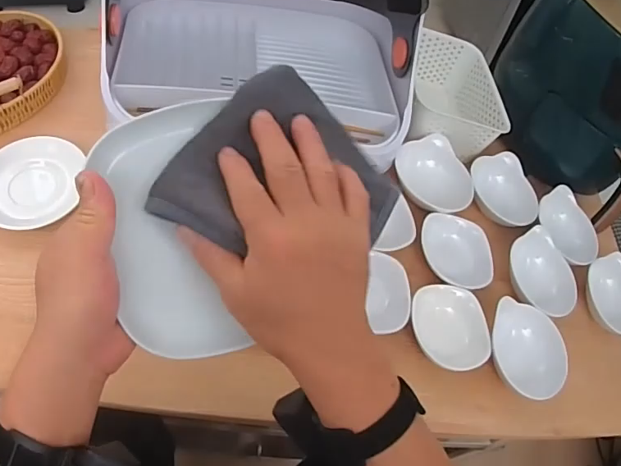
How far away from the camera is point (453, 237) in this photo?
60.1 cm

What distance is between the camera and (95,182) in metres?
0.285

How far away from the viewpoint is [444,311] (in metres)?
0.536

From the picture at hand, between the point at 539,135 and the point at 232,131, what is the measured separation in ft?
1.810

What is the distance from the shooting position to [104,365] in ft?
0.963

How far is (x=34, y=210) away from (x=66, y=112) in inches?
9.64

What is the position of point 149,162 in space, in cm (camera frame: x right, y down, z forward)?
(-10.5, -4.9, 32.4)

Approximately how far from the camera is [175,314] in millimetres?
330

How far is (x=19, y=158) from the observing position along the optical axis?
510 millimetres

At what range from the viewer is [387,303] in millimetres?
542

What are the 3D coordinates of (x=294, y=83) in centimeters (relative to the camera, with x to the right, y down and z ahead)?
(-0.6, -10.8, 35.8)

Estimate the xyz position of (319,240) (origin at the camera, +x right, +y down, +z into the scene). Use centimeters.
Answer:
(0.6, 0.4, 30.9)

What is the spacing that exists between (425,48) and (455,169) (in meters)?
0.227

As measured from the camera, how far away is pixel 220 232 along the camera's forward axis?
31.7 centimetres

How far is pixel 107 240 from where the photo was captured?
0.936 ft
